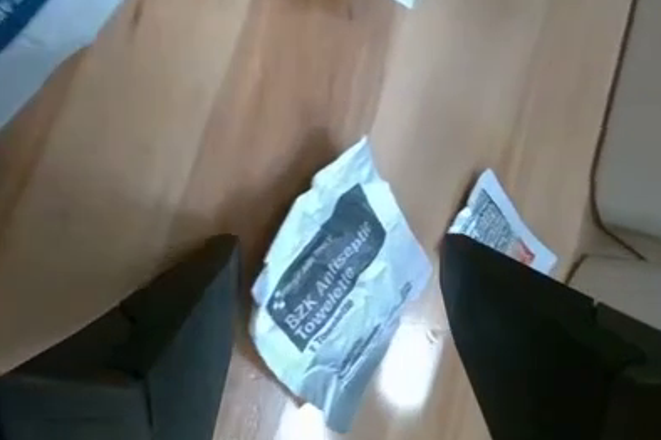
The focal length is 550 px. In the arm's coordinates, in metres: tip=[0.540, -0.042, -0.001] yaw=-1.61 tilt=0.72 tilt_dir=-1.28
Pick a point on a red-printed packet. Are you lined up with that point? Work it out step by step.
Red-printed packet: at (502, 232)
Where the gripper would land if it went straight down: (321, 248)
Offset right in the picture ≈ 0.070 m
Offset up in the picture ≈ -0.007 m, ignoring height (the point only appears above the landing spot because of the viewpoint)
Picture right, in the arm's axes = (cos(yaw), sin(yaw)) = (cos(-1.61), sin(-1.61)) = (-0.039, -0.999)
Picture up, in the arm's axes = (-sin(yaw), cos(yaw)) = (0.999, -0.039)
Move = offset right × picture right + offset up × picture up = 0.070 × (-0.039, -0.999) + (-0.007) × (0.999, -0.039) = (-0.010, -0.070) m
Goal = tip + move = (0.540, -0.042) + (-0.010, -0.070) = (0.530, -0.112) m
Distance to move = √((-0.010)² + (-0.070)²) = 0.071 m
Lined up (within 0.02 m)? 0.071 ≥ 0.02, so no
